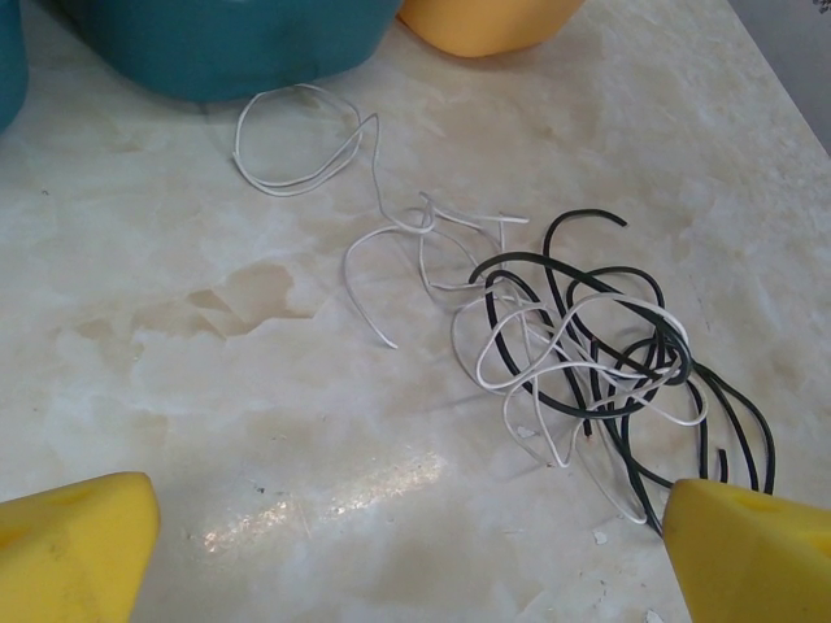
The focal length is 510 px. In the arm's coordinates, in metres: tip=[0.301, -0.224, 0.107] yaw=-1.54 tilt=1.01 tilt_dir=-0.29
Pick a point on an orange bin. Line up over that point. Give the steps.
Orange bin: at (469, 29)
Going straight down, the gripper lands at: (287, 534)
Gap right in the image ≈ 0.063 m
Gap up in the image ≈ 0.257 m
Image right, in the arm's axes = (cos(yaw), sin(yaw)) = (cos(-1.54), sin(-1.54)) = (0.031, -1.000)
Image up, in the arm's axes = (-sin(yaw), cos(yaw)) = (1.000, 0.031)
Move = gap right × image right + gap up × image up = 0.063 × (0.031, -1.000) + 0.257 × (1.000, 0.031) = (0.259, -0.055) m
Target = tip + move = (0.301, -0.224) + (0.259, -0.055) = (0.560, -0.279) m
Length of the move = √(0.259² + (-0.055)²) = 0.265 m
Already lined up (within 0.02 m)? 0.265 ≥ 0.02, so no
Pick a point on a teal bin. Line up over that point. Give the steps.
Teal bin: at (198, 51)
Going straight down, the gripper lands at: (287, 534)
Gap right in the image ≈ -0.060 m
Gap up in the image ≈ 0.157 m
Image right, in the arm's axes = (cos(yaw), sin(yaw)) = (cos(-1.54), sin(-1.54)) = (0.031, -1.000)
Image up, in the arm's axes = (-sin(yaw), cos(yaw)) = (1.000, 0.031)
Move = gap right × image right + gap up × image up = -0.060 × (0.031, -1.000) + 0.157 × (1.000, 0.031) = (0.155, 0.065) m
Target = tip + move = (0.301, -0.224) + (0.155, 0.065) = (0.456, -0.159) m
Length of the move = √(0.155² + 0.065²) = 0.168 m
Already lined up (within 0.02 m)? 0.168 ≥ 0.02, so no
